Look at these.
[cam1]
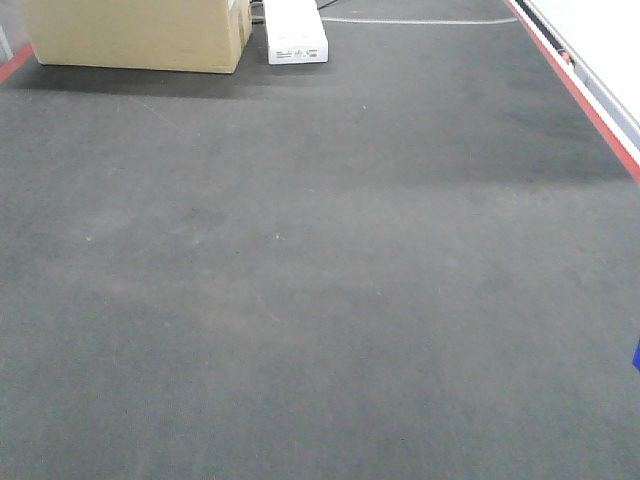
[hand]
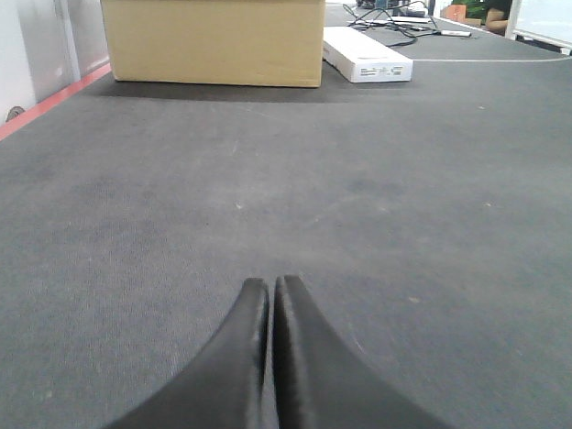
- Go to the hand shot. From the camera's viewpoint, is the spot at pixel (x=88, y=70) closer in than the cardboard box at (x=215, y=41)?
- No.
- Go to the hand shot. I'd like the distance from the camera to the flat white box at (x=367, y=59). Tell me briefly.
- Maybe 104 centimetres.
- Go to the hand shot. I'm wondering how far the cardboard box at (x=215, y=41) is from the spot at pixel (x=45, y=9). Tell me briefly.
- ~36 centimetres
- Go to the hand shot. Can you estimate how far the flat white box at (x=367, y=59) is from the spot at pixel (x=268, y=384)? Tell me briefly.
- Best guess: 90 centimetres.
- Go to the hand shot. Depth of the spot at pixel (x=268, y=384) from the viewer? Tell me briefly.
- It's about 30 centimetres away.
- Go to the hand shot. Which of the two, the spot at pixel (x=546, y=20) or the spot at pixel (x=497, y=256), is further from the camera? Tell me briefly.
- Farther: the spot at pixel (x=546, y=20)
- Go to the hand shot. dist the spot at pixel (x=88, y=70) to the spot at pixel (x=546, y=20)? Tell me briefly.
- Looks like 144 centimetres.
